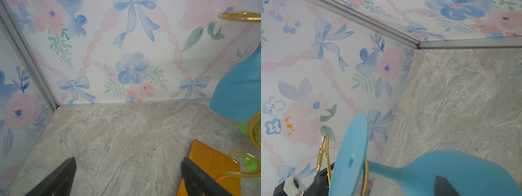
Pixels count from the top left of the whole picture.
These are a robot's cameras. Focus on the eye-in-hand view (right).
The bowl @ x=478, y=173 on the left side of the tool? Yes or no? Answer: No.
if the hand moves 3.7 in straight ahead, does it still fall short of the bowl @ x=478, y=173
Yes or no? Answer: No.
